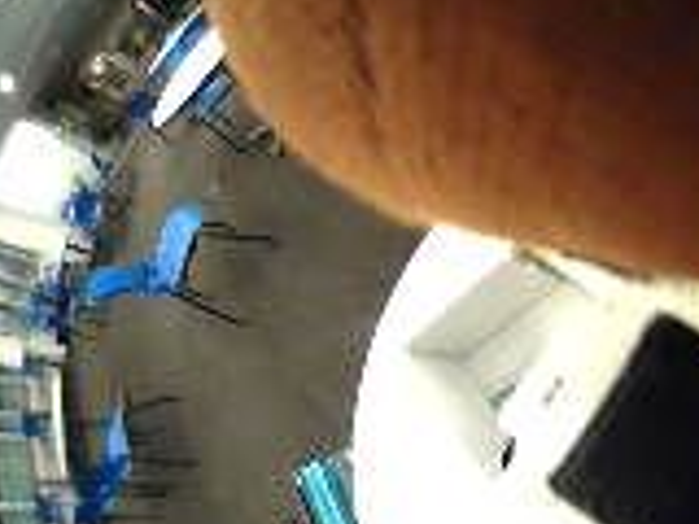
Point (x=312, y=299) appears at a camera distance of 1.75m.
Along the optical axis, point (x=268, y=176) is offset behind point (x=268, y=325) by 0.53m.
Between point (x=259, y=268) and point (x=460, y=268), the one more in the foreground is point (x=460, y=268).
